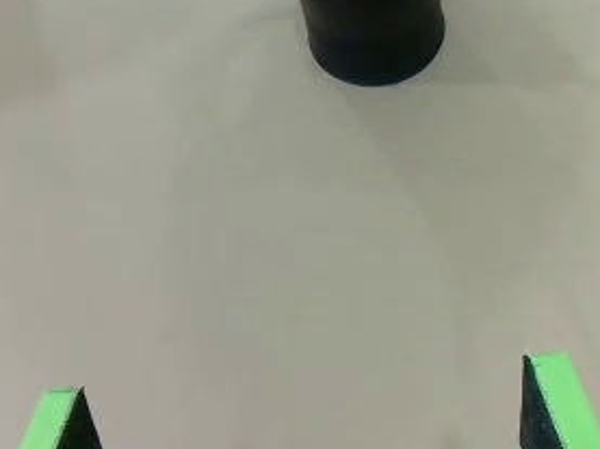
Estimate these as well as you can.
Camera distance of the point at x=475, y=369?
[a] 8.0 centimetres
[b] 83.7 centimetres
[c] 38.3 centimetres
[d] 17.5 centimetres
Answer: c
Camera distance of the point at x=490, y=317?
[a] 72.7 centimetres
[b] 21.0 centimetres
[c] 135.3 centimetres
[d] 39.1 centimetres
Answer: d
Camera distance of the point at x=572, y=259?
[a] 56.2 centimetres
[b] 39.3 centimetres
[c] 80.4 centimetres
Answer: b
